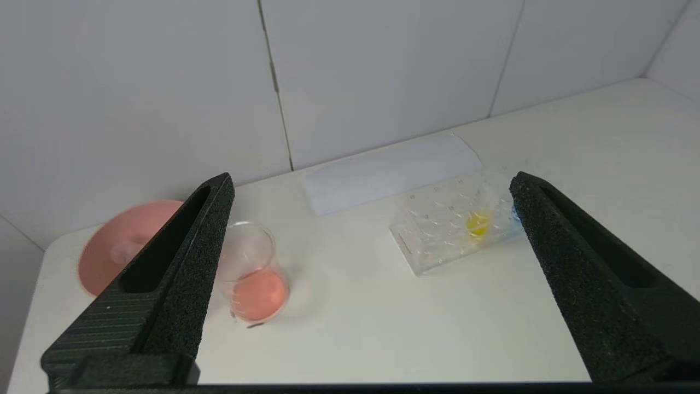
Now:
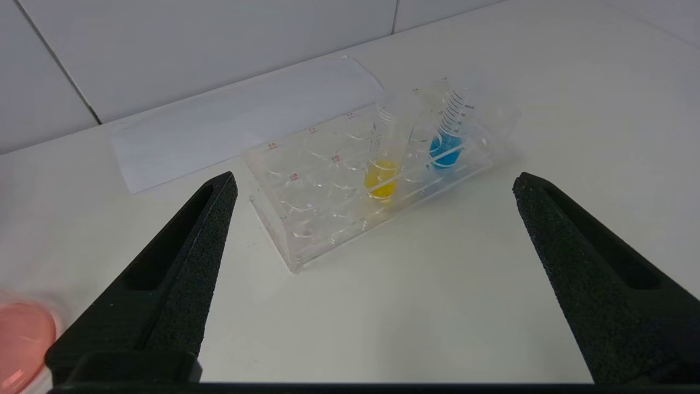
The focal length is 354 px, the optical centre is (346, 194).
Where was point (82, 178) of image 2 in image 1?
[288, 204]
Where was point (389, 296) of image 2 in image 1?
[477, 298]
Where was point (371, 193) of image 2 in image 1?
[470, 232]
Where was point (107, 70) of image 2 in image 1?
[309, 141]
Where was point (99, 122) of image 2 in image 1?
[293, 169]
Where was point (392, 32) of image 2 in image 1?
[489, 115]
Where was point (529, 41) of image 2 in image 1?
[605, 126]
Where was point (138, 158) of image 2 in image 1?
[320, 195]
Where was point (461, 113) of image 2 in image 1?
hidden
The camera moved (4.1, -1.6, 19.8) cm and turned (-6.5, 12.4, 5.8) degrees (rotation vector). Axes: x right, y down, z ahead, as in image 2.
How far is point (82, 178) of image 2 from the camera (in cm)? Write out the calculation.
Match in image 1: (288, 204)
Lens distortion: small
Corrected for the turn = (288, 204) rotated by (6.5, -12.4, -5.8) degrees = (204, 173)
Disparity in x = 204 - 82 = 122 px
Pixels from centre = 204 - 346 = -142 px
Depth = (focal length * move right - pixels from centre * move ahead) / disparity = (354 * 4.1 - (-142) * 19.8) / 122 = (1451.4 - (-2811.6)) / 122 = 4263 / 122 = 34.9 cm
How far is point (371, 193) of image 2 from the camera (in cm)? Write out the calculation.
Match in image 1: (470, 232)
Lens distortion: small
Corrected for the turn = (470, 232) rotated by (6.5, -12.4, -5.8) degrees = (390, 182)
Disparity in x = 390 - 371 = 19 px
Pixels from centre = 390 - 346 = 44 px
Depth = (focal length * move right - pixels from centre * move ahead) / disparity = (354 * 4.1 - 44 * 19.8) / 19 = (1451.4 - 871.2) / 19 = 580.2 / 19 = 30.5 cm
